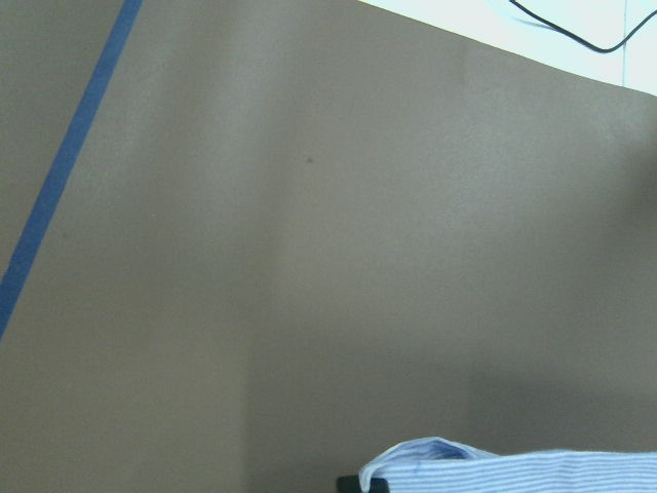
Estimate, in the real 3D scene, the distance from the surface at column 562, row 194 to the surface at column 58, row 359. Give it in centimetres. 29.1 cm
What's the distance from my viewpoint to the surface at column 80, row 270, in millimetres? 228 mm
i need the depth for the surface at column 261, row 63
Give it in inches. 10.9 in
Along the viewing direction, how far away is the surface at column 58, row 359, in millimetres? 216 mm
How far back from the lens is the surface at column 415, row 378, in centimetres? 24.7 cm
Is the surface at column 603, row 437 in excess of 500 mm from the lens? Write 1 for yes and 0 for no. 0
